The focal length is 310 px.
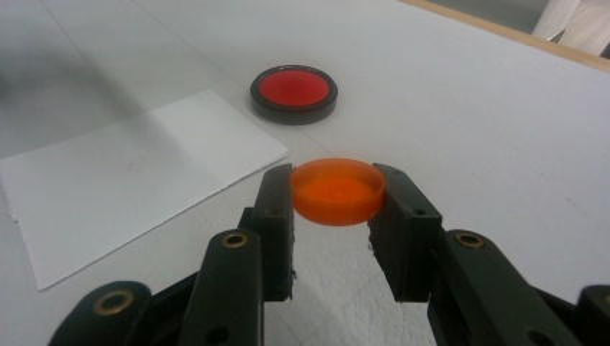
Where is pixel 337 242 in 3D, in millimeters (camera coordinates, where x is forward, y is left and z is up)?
(164, -17, -37)

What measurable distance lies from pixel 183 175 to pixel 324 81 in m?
0.133

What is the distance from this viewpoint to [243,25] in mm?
359

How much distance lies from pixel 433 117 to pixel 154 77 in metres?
0.239

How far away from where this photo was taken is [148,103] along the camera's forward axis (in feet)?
0.811

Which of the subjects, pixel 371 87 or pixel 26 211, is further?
pixel 371 87

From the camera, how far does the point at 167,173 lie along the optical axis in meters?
0.194

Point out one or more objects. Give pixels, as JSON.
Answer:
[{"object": "shallow orange cap", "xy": [335, 191]}]

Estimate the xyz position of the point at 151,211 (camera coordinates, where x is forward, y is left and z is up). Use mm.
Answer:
(174, 85, -22)

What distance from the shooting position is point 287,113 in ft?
0.739

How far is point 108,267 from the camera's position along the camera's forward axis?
0.493ft

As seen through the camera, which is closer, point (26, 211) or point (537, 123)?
point (26, 211)

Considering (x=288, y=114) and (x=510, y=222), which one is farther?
(x=288, y=114)

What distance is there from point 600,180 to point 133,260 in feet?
0.932

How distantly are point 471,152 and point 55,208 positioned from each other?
0.860 ft

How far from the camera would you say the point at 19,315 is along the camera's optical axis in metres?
0.134

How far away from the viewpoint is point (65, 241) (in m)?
0.159

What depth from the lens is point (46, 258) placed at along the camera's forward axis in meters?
0.152
